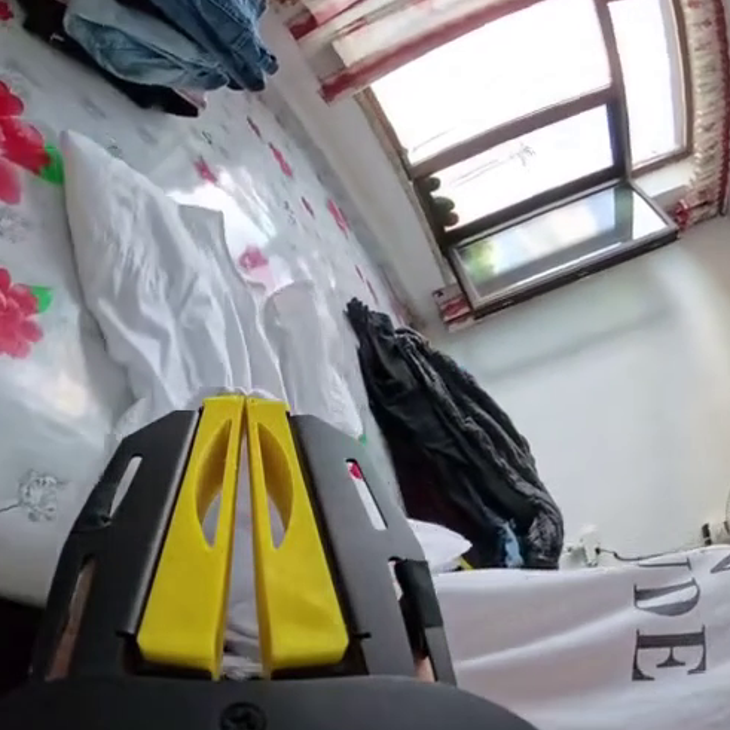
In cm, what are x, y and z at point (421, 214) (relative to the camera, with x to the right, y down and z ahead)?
(32.4, -79.2, 219.4)

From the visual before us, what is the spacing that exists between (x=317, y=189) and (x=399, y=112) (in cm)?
79.2

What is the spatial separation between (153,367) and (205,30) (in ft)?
1.571

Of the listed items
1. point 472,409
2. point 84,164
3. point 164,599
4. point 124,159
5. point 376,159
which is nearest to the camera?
point 164,599

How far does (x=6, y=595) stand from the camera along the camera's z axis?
15.4 centimetres

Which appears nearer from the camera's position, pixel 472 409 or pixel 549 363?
pixel 472 409

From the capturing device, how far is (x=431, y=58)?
1.769 meters

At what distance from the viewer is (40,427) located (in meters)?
0.204

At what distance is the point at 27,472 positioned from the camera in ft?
0.599

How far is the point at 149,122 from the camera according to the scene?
51.3 cm

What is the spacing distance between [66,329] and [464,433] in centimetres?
96.2

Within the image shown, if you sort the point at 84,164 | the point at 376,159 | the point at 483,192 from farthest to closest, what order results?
1. the point at 483,192
2. the point at 376,159
3. the point at 84,164

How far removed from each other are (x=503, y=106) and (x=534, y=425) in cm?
170.1

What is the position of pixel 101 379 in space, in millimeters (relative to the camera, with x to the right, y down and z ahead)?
(-197, 9, 272)

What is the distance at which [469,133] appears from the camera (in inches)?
82.94

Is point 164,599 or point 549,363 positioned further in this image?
point 549,363

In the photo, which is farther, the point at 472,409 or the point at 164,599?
the point at 472,409

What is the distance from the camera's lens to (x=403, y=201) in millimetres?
2095

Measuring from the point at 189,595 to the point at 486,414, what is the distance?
3.754ft

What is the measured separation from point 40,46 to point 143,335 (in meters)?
0.416

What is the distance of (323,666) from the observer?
5.8 cm

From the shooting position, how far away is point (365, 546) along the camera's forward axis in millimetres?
78

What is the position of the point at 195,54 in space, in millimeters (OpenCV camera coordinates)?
(-210, -456, 476)
